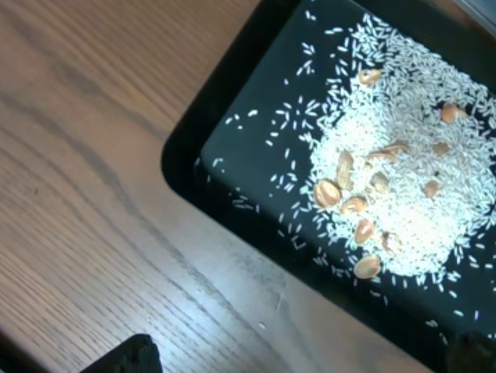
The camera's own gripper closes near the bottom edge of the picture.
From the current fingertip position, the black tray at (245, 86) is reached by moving 38 millimetres to the left, 3 millimetres up and 251 millimetres forward.
